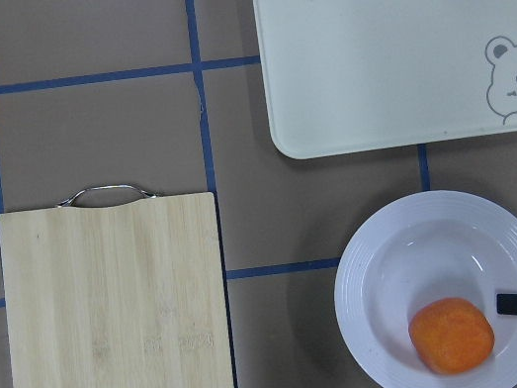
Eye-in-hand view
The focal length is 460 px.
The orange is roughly 7.5 centimeters across.
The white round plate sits 49.8 centimeters from the camera.
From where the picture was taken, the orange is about 45.4 centimeters away.
